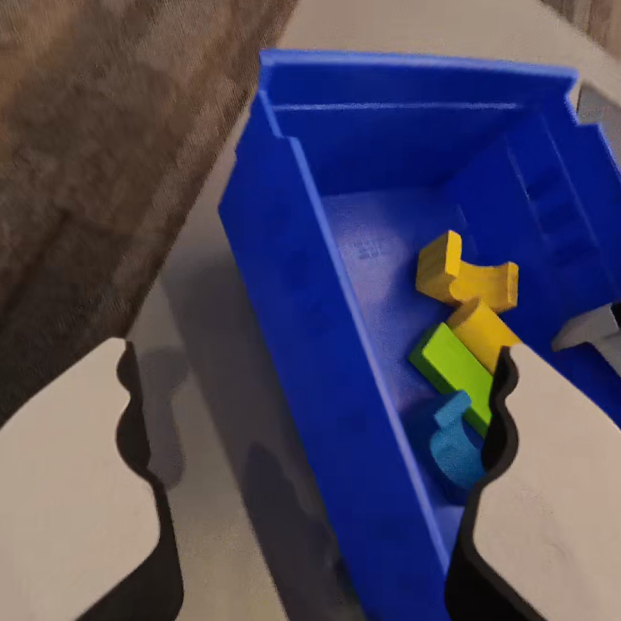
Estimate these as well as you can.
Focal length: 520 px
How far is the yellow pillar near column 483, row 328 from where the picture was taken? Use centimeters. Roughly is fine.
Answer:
31 cm.
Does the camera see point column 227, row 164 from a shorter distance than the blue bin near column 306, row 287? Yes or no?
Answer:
No.
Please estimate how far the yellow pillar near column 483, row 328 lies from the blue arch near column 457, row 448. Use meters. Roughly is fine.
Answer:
0.07 m.
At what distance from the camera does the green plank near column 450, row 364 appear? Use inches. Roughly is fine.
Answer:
12 in.
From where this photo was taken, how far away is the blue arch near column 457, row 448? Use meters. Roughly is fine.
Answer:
0.29 m.
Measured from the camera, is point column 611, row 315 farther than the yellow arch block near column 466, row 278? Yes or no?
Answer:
No.
